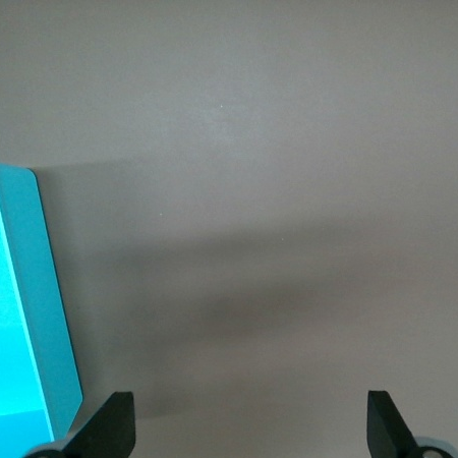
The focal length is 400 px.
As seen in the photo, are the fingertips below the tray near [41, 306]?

Yes

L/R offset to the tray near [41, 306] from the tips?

Left: 0.243 m

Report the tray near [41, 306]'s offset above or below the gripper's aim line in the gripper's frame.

Down: 0.022 m

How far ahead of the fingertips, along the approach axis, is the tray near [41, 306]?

0.253 m

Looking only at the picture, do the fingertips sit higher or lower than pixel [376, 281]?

Lower

